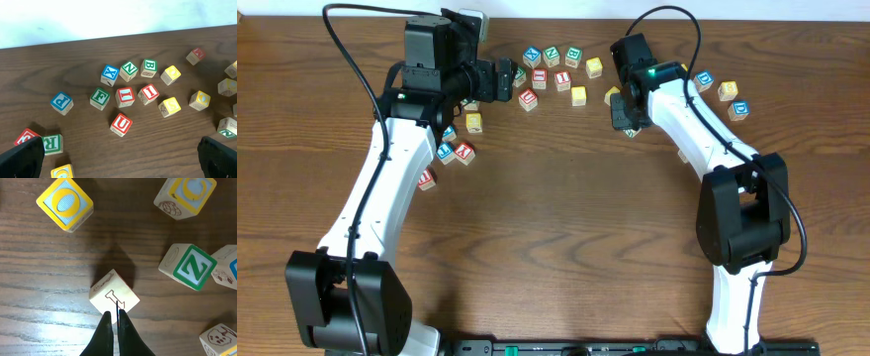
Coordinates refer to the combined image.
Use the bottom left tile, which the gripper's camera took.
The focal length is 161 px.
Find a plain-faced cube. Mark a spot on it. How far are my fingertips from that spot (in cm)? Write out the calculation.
Where the fingertips would meet: pixel (110, 325), depth ≈ 9.5 cm
Plain-faced cube: pixel (114, 295), depth ≈ 12.8 cm
Ahead = object depth - fingertip depth = 12.8 - 9.5 = 3.3 cm
Right of the fingertips ≈ 0.4 cm
Down from the fingertips ≈ -1.1 cm
Straight-line distance = √(ahead² + right² + down²) = √(3.3² + 0.4² + (-1.1)²) = 3.5 cm
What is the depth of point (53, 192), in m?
0.111
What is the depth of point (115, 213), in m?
0.147
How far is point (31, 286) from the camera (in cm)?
14.9
